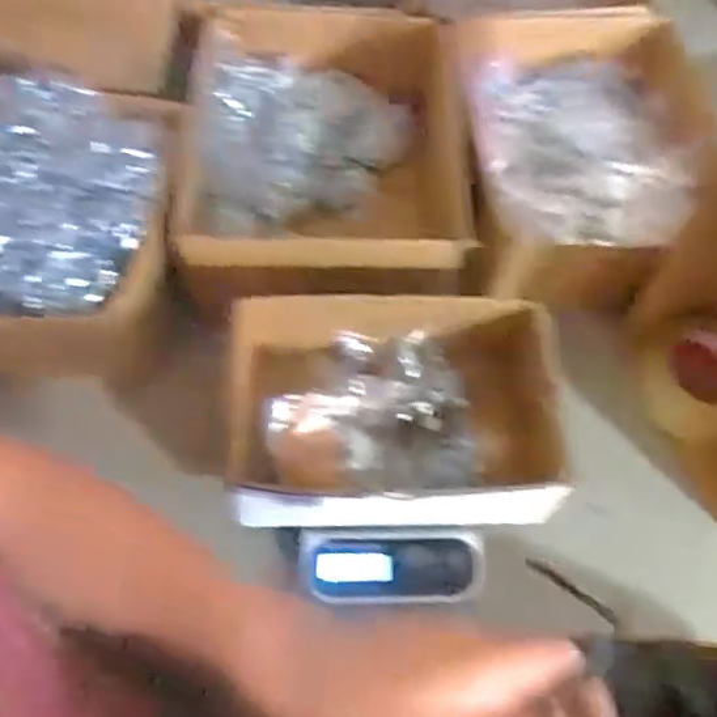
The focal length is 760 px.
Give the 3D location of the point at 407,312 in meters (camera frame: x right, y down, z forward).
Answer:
(0.041, -0.039, 0.630)

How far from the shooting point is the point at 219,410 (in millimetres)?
645

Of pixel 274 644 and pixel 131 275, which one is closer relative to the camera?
pixel 274 644

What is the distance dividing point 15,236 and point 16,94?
13.0 cm

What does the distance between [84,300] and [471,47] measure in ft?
1.763

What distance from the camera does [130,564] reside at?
40.3cm

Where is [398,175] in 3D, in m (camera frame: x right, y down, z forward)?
(0.045, -0.205, 0.854)

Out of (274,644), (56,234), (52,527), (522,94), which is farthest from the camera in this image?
(522,94)

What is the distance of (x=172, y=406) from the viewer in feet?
2.126

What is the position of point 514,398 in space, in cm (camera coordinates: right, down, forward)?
(12.9, 3.3, 62.8)

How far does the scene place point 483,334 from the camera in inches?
24.76

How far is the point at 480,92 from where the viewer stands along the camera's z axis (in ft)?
2.874

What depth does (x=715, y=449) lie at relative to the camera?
2.284ft

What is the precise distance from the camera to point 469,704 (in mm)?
331

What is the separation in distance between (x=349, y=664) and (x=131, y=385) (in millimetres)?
367

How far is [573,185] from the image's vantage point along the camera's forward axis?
0.786 m

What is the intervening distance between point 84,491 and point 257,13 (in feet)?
2.045

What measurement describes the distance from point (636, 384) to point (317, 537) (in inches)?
13.33

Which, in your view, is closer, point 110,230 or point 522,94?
point 110,230

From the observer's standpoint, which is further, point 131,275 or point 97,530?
point 131,275

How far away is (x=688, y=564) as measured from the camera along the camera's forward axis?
2.119 feet

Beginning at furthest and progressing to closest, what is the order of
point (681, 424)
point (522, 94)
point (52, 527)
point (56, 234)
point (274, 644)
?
point (522, 94) → point (681, 424) → point (56, 234) → point (52, 527) → point (274, 644)

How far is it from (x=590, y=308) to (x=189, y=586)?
0.484 metres
